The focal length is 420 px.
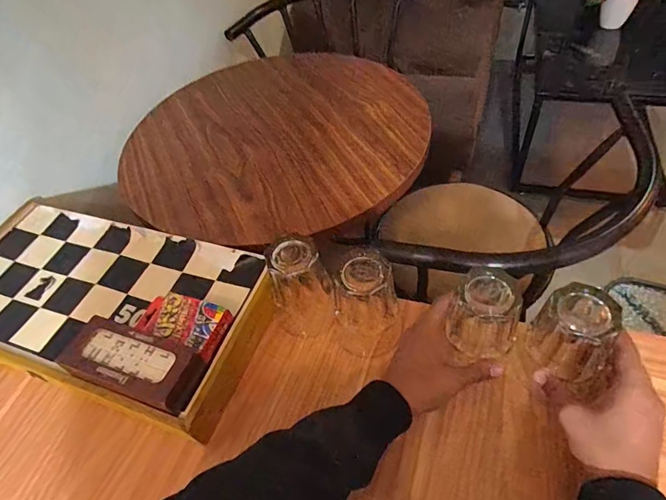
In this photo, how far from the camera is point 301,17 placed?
1.38 meters

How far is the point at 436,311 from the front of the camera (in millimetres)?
484

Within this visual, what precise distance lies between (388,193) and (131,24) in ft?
2.73

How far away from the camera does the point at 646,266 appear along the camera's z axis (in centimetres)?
184.2

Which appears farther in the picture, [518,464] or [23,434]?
[23,434]

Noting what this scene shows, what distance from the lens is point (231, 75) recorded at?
101.9 cm

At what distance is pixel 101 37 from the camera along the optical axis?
3.085 feet

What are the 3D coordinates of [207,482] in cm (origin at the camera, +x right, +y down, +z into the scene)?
(-10.3, 19.2, 34.9)

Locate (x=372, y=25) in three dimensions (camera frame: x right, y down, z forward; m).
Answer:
(0.128, -0.738, 1.389)

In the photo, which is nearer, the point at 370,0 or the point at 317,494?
the point at 317,494

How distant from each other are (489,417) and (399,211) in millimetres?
608

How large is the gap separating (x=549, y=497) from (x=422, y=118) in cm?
61.8

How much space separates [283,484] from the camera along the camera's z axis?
382 mm

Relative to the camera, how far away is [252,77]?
0.99 m

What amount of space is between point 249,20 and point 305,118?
0.69 metres

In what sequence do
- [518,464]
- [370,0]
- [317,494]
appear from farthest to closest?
[370,0], [518,464], [317,494]

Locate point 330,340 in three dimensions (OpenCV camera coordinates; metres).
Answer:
(-0.004, 0.121, 0.567)

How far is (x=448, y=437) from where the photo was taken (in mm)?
469

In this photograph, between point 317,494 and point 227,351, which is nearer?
point 317,494

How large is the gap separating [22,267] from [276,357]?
16.84 inches

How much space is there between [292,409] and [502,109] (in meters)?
2.55

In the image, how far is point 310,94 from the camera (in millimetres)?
902

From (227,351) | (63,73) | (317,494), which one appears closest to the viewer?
(317,494)
